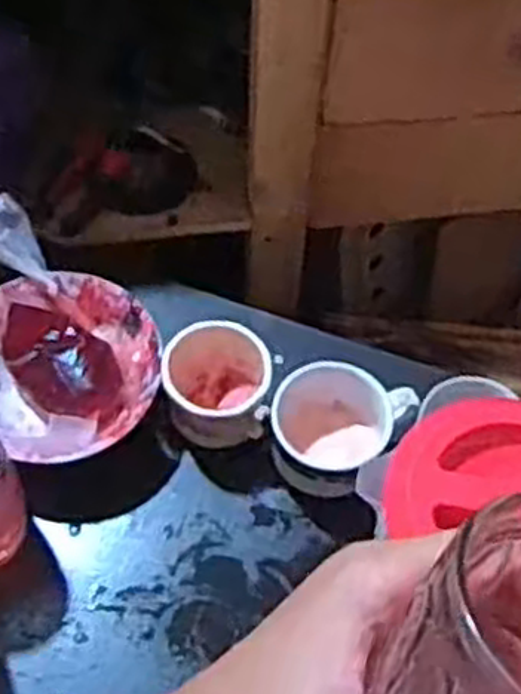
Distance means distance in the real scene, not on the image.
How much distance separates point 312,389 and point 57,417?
0.636 ft

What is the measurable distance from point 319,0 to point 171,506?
380mm

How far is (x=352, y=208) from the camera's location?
98.3 cm

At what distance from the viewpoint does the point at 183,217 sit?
0.96 metres

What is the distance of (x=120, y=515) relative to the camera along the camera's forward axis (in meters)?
0.76

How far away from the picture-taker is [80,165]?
3.091 ft

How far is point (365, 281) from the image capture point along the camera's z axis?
114.2 centimetres

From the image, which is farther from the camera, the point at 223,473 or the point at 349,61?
the point at 349,61

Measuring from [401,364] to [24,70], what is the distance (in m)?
0.40

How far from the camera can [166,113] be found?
37.44 inches

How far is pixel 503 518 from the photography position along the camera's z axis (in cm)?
25.2

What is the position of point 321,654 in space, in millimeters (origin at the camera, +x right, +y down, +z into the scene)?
(16, 81, 257)

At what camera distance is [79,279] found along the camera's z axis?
0.80 metres

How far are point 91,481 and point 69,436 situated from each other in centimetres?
4.6

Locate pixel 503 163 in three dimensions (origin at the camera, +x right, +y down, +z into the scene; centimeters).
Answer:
(23.1, -17.0, 98.7)

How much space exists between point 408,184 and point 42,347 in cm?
39.4

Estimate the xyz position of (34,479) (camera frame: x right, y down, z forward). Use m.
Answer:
(-0.165, 0.098, 0.745)

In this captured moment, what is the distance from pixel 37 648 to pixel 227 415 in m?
0.21

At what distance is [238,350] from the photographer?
2.686ft
